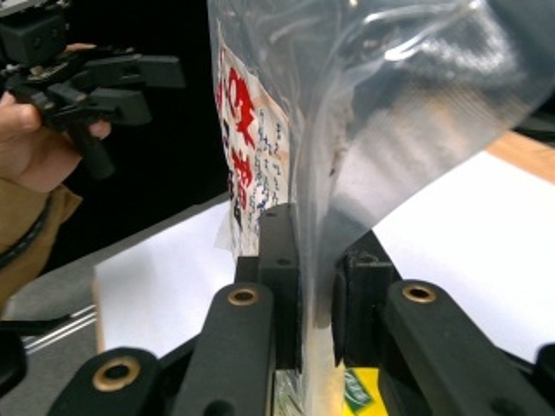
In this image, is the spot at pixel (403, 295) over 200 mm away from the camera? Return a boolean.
False
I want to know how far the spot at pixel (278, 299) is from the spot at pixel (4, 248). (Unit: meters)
0.40
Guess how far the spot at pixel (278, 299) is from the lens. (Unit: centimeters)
8
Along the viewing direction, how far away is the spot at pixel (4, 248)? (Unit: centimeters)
37
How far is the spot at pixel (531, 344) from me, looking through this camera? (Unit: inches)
12
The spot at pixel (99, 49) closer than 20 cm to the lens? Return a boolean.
False
